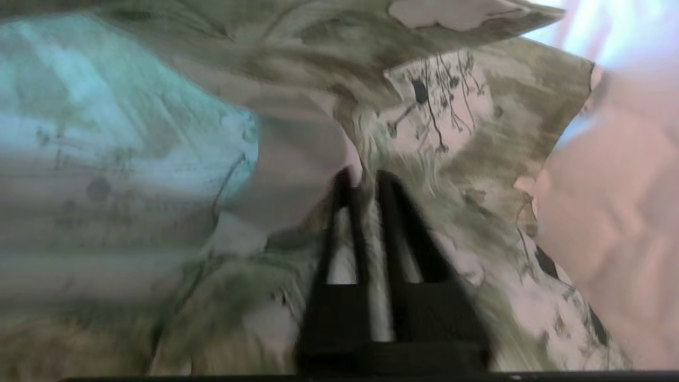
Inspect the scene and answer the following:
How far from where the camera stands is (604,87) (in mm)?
229

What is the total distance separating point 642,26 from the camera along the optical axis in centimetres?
20.8

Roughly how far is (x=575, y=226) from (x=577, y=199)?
0.063 ft

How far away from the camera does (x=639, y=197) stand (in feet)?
0.741

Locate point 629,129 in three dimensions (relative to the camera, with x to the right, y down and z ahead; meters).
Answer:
(0.195, -0.043, 0.225)

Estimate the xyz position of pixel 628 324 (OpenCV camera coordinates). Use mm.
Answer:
(190, 86, 220)

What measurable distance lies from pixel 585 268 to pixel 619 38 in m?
0.155

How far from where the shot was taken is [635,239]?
225 millimetres

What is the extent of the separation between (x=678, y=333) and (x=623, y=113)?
143 mm

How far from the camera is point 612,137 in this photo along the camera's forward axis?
0.232m

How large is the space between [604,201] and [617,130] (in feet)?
0.162

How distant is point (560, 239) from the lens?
0.248 m

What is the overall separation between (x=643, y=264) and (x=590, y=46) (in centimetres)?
15.0

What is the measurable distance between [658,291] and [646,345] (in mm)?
35

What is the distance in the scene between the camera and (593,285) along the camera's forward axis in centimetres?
23.5

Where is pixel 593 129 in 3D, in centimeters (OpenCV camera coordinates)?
(18.0, -4.5, 23.8)

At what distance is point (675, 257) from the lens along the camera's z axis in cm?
21.5

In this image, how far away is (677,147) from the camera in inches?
8.30
